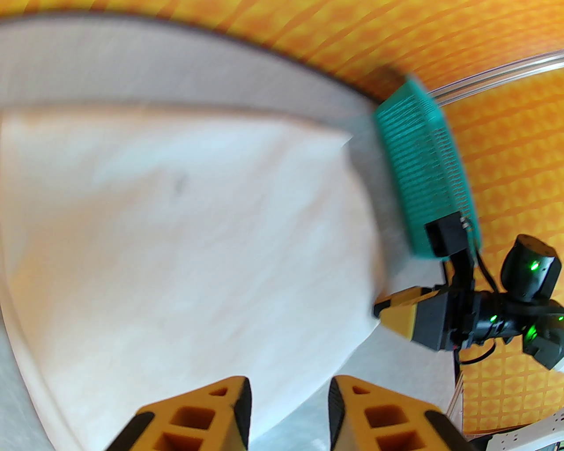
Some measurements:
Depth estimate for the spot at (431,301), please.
25.4 cm, roughly.
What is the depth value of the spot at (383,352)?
35.0 cm.
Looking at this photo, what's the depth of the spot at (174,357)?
16.8 cm.
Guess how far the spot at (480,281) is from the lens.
That's 58.6 cm.
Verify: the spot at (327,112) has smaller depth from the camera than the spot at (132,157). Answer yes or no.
No.
